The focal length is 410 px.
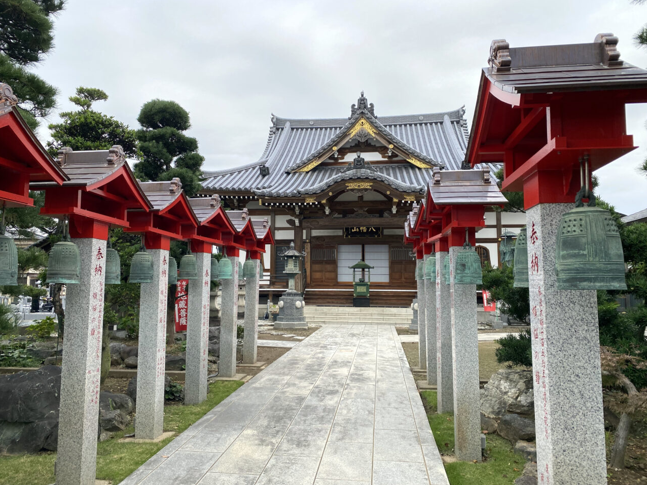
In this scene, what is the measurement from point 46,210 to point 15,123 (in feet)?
3.99

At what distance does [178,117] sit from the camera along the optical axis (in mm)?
12192

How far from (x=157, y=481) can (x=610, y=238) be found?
4556mm

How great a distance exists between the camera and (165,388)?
23.9 ft

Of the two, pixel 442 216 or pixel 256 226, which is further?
pixel 256 226

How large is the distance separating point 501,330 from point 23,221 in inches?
624

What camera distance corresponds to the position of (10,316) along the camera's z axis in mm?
7051

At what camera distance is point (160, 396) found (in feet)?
18.8

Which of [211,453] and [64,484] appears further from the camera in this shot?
[211,453]

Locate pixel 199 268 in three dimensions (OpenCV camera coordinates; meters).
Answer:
(-2.19, 0.45, 7.25)

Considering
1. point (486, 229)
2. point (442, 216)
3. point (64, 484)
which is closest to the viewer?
point (64, 484)

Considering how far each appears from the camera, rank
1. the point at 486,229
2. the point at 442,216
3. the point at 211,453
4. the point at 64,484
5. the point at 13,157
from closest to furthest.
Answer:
the point at 13,157 → the point at 64,484 → the point at 211,453 → the point at 442,216 → the point at 486,229

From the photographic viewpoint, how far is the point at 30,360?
30.8 feet

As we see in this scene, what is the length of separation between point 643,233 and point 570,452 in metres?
4.03

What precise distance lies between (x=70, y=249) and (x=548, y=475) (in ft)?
14.6

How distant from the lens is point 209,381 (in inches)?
332

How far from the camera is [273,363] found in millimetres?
10127

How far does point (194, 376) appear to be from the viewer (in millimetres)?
7056

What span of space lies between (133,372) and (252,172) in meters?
16.3

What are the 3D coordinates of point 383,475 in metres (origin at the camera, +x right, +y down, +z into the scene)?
(0.63, 2.47, 4.38)

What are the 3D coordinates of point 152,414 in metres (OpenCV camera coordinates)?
(-2.29, 2.30, 5.54)

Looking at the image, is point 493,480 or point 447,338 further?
point 447,338

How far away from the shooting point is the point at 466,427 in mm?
4916
